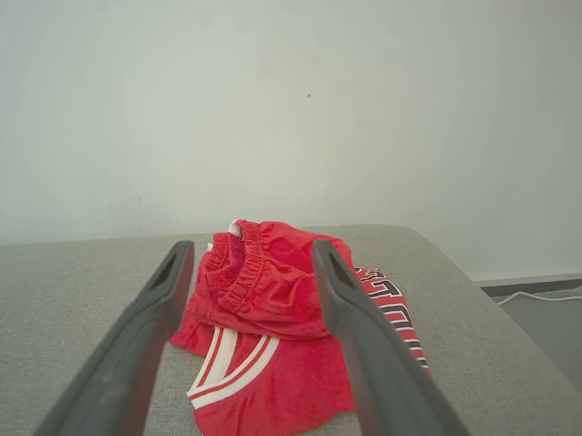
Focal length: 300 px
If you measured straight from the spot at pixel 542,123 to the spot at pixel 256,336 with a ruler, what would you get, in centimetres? approximately 76.6cm
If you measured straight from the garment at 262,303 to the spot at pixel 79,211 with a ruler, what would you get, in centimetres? approximately 58.1cm
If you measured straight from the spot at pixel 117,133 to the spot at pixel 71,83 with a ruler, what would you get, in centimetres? approximately 11.7cm
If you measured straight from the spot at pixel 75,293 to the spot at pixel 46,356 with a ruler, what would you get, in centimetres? approximately 9.6cm
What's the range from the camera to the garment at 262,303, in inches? approximately 9.7in
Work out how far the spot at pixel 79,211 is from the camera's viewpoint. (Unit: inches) approximately 24.1in
